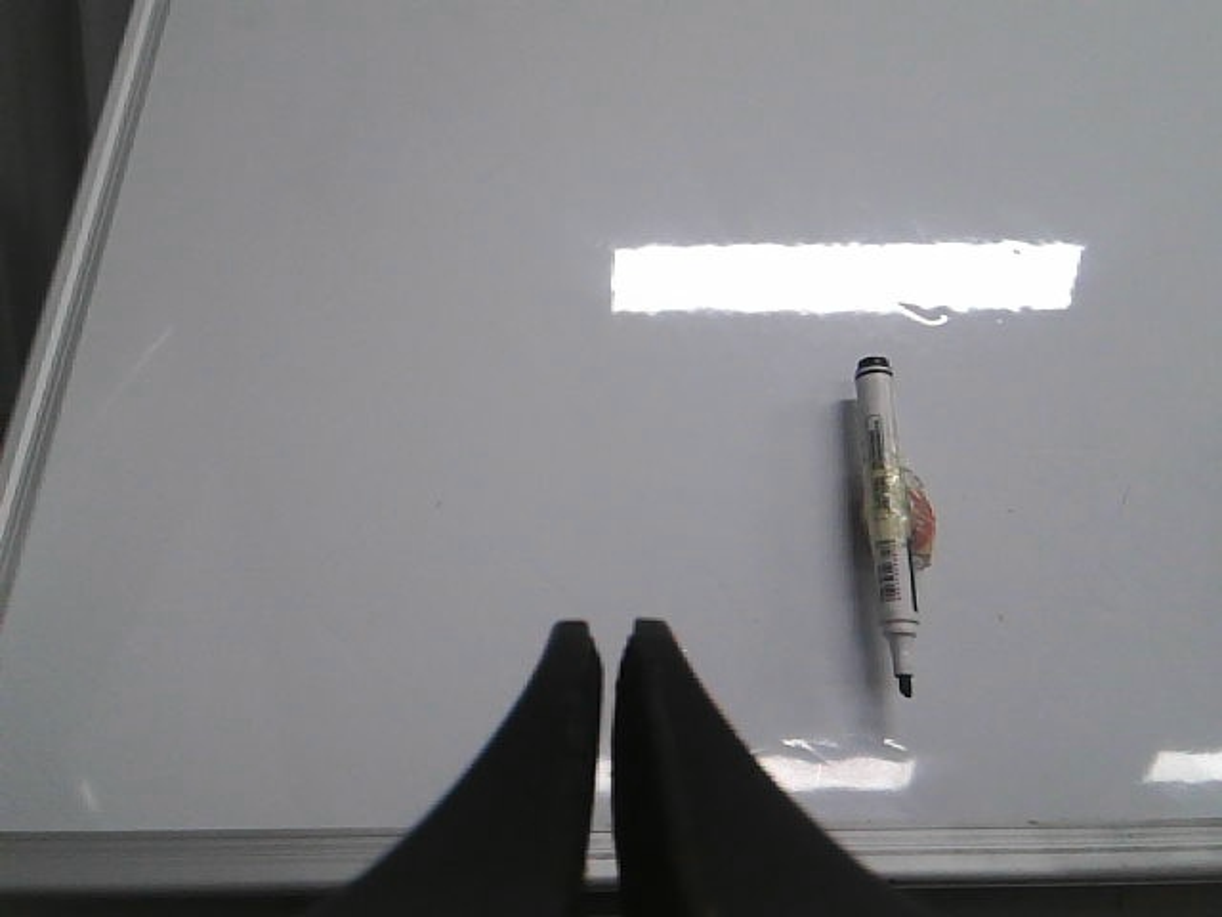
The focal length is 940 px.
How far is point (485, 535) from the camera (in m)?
0.375
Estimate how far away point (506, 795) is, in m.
0.076
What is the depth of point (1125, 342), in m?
0.433
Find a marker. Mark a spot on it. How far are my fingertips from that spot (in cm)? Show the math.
Where the fingertips would meet: pixel (608, 688), depth ~ 11.6 cm
Marker: pixel (884, 486), depth ~ 37.1 cm
Ahead = object depth - fingertip depth = 37.1 - 11.6 = 25.5 cm
Right of the fingertips ~ 10.8 cm
Down from the fingertips ~ -0.7 cm
Straight-line distance = sqrt(ahead**2 + right**2 + down**2) = sqrt(25.5**2 + 10.8**2 + (-0.7)**2) = 27.7 cm
